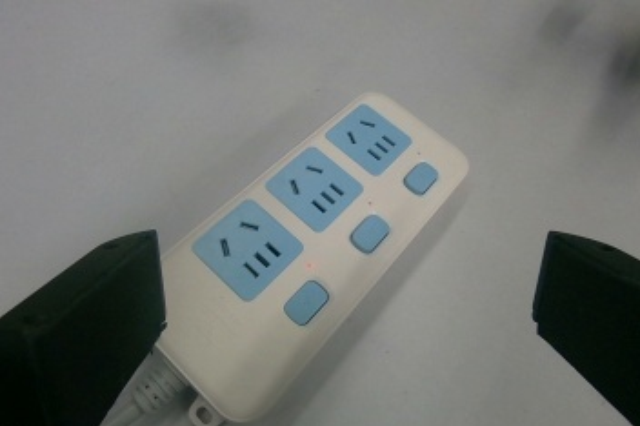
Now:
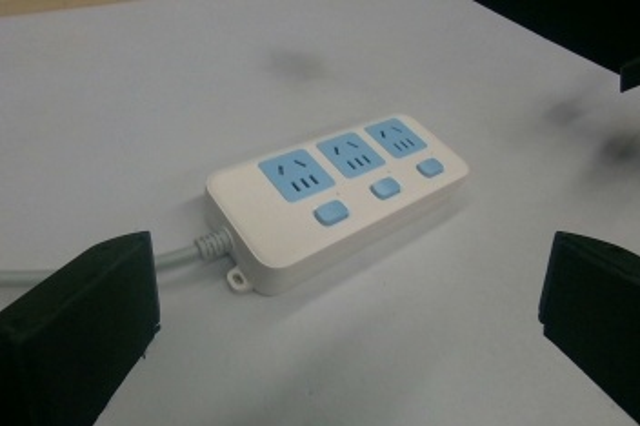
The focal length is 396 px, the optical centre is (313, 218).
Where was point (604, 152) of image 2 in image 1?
[612, 72]
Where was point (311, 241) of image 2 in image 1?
[289, 360]
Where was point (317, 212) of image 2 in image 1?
[287, 307]
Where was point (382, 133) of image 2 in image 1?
[351, 136]
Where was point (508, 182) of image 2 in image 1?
[509, 151]
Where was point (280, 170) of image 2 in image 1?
[225, 246]
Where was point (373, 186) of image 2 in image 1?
[354, 236]
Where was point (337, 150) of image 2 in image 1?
[295, 185]
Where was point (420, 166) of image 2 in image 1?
[408, 180]
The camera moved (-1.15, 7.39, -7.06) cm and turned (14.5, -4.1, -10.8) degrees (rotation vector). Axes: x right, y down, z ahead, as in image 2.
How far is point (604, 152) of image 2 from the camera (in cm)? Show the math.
Same point in image 1: (612, 72)
Lens distortion: small
Without the rotation = (612, 72) rotated by (-14.5, 4.1, 10.8) degrees = (658, 233)
Disparity in y = 233 - 152 = 81 px
Pixels from centre = 233 - 218 = 15 px
Depth = (focal length * move down - pixels from centre * move ahead) / disparity = (396 * 7.39 - 15 * (-7.06)) / 81 = (2926.44 - (-105.9)) / 81 = 3032.34 / 81 = 37.4 cm
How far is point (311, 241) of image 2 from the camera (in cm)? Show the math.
Same point in image 1: (289, 360)
Lens distortion: small
Without the rotation = (289, 360) rotated by (-14.5, 4.1, 10.8) degrees = (276, 480)
Disparity in y = 480 - 241 = 239 px
Pixels from centre = 480 - 218 = 262 px
Depth = (focal length * move down - pixels from centre * move ahead) / disparity = (396 * 7.39 - 262 * (-7.06)) / 239 = (2926.44 - (-1849.72)) / 239 = 4776.16 / 239 = 20.0 cm
